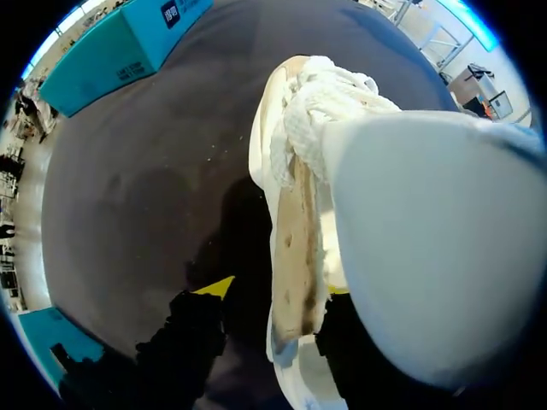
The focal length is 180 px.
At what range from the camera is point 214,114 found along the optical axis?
16.0 centimetres

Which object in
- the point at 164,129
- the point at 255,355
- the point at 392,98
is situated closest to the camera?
the point at 255,355

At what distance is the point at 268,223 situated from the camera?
0.150 meters

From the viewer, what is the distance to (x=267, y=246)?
148 millimetres

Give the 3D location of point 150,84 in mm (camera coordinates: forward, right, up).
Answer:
(164, -169, 173)

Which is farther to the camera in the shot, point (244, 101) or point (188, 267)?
point (244, 101)

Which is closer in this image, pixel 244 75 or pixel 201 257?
pixel 201 257

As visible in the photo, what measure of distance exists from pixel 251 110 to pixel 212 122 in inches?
1.62

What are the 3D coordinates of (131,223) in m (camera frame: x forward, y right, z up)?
(0.143, -0.143, -0.014)

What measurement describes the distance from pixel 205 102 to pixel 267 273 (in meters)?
0.185

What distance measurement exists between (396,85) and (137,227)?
396 mm

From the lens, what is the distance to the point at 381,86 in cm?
18.0

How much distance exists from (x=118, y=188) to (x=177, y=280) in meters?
0.122

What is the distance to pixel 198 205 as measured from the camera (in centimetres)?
14.9

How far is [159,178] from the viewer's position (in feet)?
0.491

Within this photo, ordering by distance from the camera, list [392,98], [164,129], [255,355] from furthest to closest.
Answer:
1. [392,98]
2. [164,129]
3. [255,355]

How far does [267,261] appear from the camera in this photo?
0.480ft

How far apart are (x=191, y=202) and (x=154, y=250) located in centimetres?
6.1

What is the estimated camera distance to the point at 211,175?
0.500 ft

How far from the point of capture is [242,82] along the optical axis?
167 mm

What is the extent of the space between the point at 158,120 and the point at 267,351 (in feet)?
0.879

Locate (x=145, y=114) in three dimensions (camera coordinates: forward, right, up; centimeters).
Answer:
(15.8, -15.4, 11.6)
